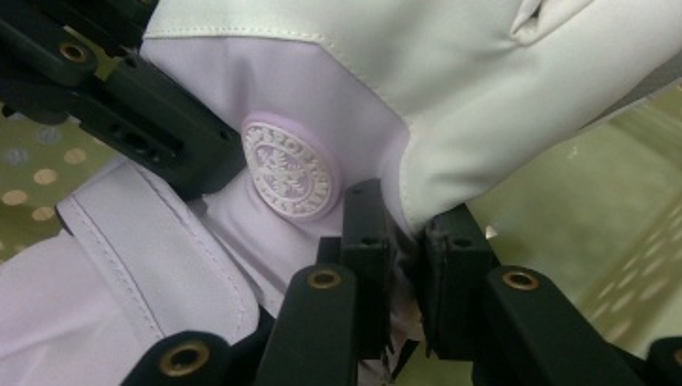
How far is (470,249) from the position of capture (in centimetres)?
7.5

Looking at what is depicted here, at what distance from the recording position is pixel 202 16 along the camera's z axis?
10.2 centimetres

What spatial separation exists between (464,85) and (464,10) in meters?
0.013

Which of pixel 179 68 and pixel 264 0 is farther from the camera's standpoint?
pixel 179 68

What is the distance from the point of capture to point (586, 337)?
5.3 cm

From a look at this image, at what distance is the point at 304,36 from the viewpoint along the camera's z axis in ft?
0.262

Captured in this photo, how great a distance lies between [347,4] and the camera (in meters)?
0.076

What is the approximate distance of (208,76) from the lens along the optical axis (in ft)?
0.354

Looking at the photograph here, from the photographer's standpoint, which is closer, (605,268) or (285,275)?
(285,275)

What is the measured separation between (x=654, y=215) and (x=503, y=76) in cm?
14.3

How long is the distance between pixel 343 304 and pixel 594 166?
17.0 centimetres

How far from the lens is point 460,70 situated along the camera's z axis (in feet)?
0.251

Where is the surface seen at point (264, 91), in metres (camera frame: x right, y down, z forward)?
(-0.016, -0.022, 0.088)

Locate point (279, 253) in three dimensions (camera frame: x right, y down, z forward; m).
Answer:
(-0.015, 0.015, 0.100)

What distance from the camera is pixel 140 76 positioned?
0.325ft

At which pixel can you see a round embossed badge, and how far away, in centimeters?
(291, 170), 9.4 centimeters

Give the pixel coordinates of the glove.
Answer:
[336,66]

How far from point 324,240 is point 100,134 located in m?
0.063

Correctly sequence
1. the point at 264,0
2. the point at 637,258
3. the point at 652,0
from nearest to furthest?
the point at 652,0
the point at 264,0
the point at 637,258
